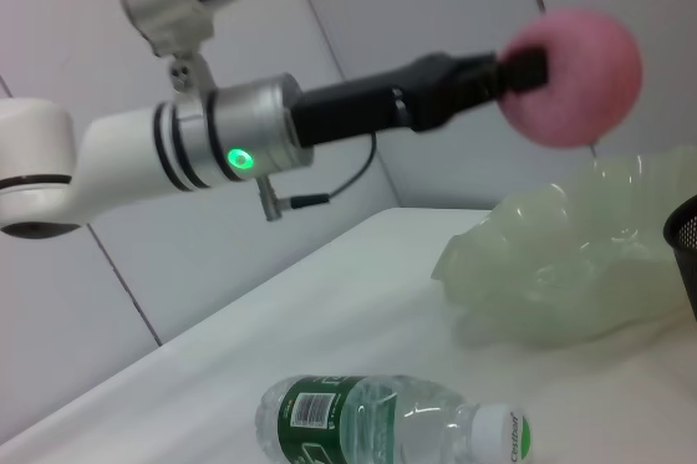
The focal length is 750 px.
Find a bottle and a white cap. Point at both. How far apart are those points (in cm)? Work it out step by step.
Bottle: pixel (398, 431), depth: about 40.3 cm
White cap: pixel (500, 427), depth: about 36.8 cm
Difference in the image plane: about 4.8 cm
Depth difference = 40.3 - 36.8 = 3.5 cm
Distance = sqrt(difference in the image plane^2 + depth difference^2) = sqrt(4.8^2 + 3.5^2) = 5.9 cm
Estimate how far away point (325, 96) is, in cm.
43.7
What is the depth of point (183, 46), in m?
0.446
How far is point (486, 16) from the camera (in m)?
0.663
